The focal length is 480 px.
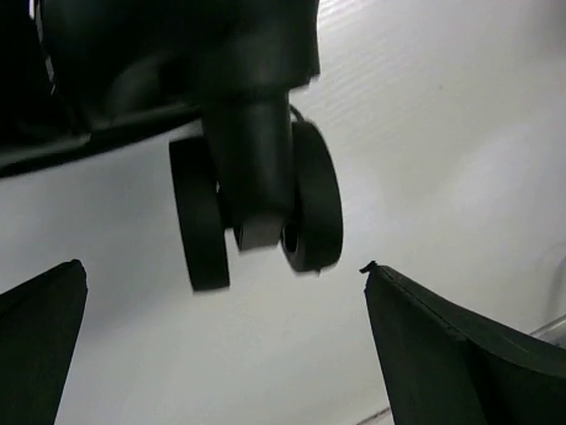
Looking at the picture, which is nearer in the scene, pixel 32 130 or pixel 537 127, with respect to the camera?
pixel 32 130

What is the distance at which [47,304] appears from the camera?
116 mm

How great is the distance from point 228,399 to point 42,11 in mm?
353

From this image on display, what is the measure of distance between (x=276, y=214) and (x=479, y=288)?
318mm

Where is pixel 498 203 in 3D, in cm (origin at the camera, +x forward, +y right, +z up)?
(39.6, 17.1, 0.7)

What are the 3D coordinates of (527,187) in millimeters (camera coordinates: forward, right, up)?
(397, 193, 20)

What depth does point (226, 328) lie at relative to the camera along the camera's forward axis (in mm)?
373

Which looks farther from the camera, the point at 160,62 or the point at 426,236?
the point at 426,236

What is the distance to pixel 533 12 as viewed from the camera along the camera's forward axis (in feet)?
1.172

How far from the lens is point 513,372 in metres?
0.070

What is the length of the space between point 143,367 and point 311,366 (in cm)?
13.5

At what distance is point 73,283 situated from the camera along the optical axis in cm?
13.4

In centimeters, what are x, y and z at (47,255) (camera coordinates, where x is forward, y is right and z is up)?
(32.6, -16.5, -3.0)

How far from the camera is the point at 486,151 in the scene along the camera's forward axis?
0.380 meters

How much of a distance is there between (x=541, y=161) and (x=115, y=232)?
0.332 metres

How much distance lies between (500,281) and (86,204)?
13.23 inches

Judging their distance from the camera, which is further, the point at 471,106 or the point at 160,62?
the point at 471,106

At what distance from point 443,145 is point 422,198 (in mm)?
42

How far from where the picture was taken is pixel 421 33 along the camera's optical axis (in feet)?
1.125

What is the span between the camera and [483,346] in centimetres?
8.4

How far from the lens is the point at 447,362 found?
0.304ft
